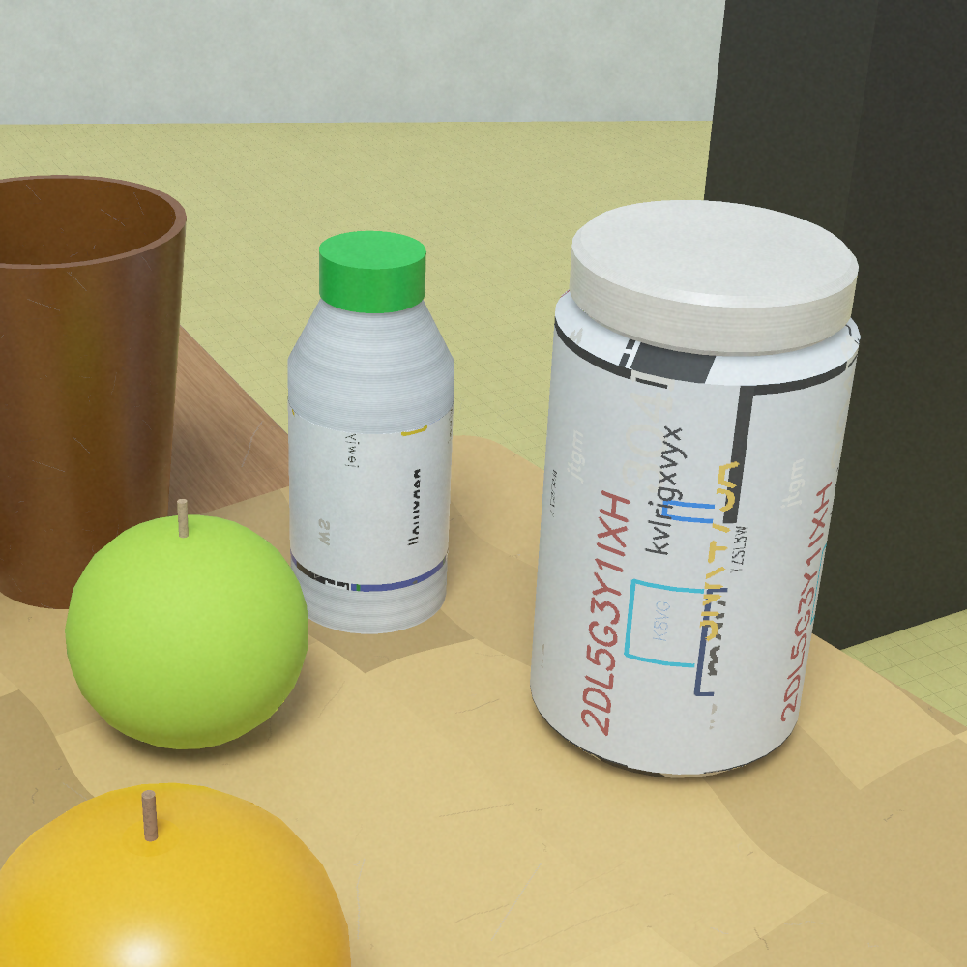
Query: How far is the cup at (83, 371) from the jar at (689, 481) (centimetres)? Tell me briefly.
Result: 17.5 centimeters
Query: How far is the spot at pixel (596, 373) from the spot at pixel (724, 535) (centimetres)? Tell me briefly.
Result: 5.0 centimeters
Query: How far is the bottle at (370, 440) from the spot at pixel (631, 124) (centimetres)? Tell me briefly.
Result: 295.6 centimeters
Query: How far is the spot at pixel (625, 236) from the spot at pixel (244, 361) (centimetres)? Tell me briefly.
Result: 188.7 centimeters
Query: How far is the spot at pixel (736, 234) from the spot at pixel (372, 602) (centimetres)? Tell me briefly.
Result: 15.8 centimeters
